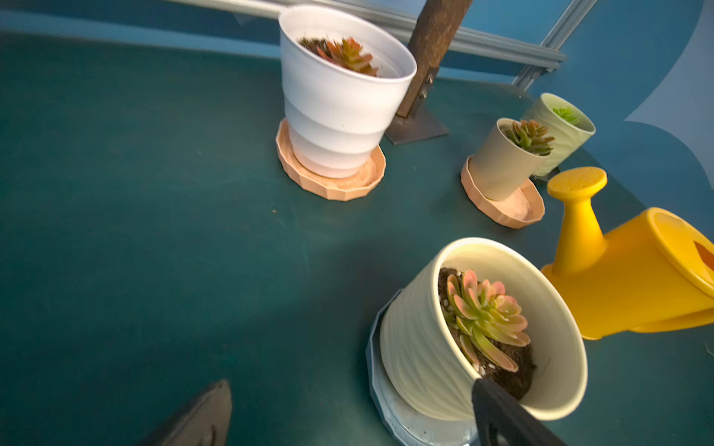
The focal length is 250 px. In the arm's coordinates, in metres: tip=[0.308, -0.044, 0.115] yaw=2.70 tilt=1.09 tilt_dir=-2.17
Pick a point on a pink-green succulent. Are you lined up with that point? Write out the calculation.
Pink-green succulent: at (483, 320)
Where the gripper would land if it went straight down: (311, 394)
Gap right in the picture ≈ 0.095 m
Gap up in the picture ≈ 0.034 m
Picture right, in the arm's axes = (cos(yaw), sin(yaw)) = (cos(2.70), sin(2.70)) = (-0.904, 0.427)
Picture up, in the arm's axes = (-sin(yaw), cos(yaw)) = (-0.427, -0.904)
Move = gap right × picture right + gap up × picture up = 0.095 × (-0.904, 0.427) + 0.034 × (-0.427, -0.904) = (-0.100, 0.010) m
Goal = tip + move = (0.308, -0.044) + (-0.100, 0.010) = (0.208, -0.034) m
Length of the move = √((-0.100)² + 0.010²) = 0.100 m
Lined up (within 0.02 m)? 0.100 ≥ 0.02, so no
